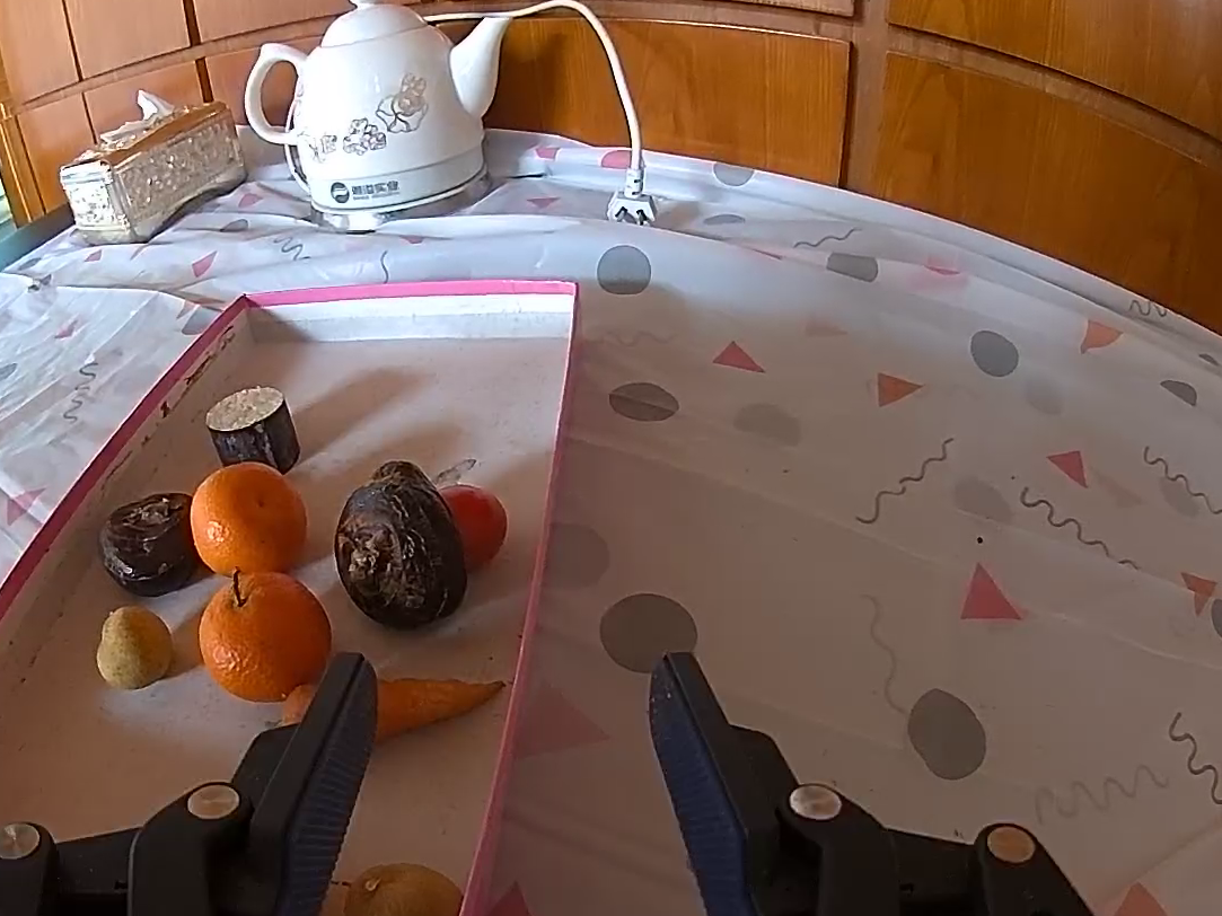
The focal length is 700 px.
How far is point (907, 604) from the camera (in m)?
0.208
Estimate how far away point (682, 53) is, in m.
0.439
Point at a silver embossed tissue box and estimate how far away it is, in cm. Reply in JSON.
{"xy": [154, 175], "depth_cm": 55.3}
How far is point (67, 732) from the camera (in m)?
0.185
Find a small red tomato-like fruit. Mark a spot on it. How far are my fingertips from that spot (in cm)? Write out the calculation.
Where the fingertips would meet: at (514, 675), depth ≈ 12.9 cm
Small red tomato-like fruit: at (481, 522), depth ≈ 21.6 cm
Ahead = object depth - fingertip depth = 21.6 - 12.9 = 8.7 cm
Right of the fingertips ≈ -1.0 cm
Down from the fingertips ≈ -2.4 cm
Straight-line distance = √(ahead² + right² + down²) = √(8.7² + (-1.0)² + (-2.4)²) = 9.1 cm
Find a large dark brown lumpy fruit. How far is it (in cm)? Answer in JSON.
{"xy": [398, 544], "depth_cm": 19.1}
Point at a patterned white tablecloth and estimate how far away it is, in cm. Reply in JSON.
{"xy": [923, 429], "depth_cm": 27.8}
